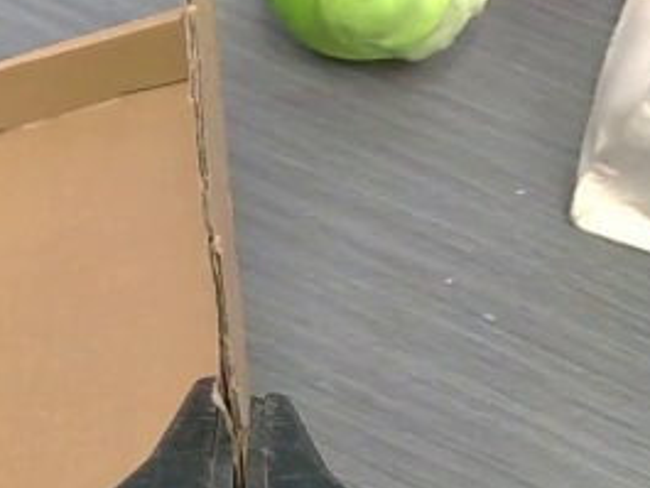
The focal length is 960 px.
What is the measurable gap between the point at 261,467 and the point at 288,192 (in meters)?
0.30

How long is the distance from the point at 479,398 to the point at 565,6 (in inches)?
8.43

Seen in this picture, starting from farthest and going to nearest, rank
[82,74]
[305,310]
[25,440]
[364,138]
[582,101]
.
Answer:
[582,101] → [364,138] → [305,310] → [82,74] → [25,440]

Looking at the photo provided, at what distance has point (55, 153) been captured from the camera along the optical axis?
357 mm

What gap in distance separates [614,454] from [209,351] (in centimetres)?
16.5

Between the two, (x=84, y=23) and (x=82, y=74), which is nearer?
(x=82, y=74)

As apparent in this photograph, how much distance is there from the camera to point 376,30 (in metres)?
0.40

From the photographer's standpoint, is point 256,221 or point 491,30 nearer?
point 256,221

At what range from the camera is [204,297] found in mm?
324

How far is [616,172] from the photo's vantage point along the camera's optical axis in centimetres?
40.3

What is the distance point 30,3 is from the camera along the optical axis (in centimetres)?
43.7

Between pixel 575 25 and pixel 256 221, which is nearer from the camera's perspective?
pixel 256 221

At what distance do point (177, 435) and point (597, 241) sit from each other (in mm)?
330

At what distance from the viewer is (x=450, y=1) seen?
0.39m

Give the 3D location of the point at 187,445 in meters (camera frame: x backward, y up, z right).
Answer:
(-0.113, -0.024, -0.016)

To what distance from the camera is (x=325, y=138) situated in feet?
1.39

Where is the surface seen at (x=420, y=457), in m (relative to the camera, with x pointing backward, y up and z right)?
(-0.359, -0.080, 0.035)

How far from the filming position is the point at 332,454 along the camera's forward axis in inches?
13.95

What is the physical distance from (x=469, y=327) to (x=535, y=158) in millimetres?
92

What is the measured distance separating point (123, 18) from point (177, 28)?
0.12 metres

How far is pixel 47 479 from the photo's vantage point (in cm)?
30.4

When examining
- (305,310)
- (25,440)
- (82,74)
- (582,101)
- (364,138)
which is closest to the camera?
(25,440)

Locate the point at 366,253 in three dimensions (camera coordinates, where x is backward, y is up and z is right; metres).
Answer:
(-0.398, -0.004, 0.017)
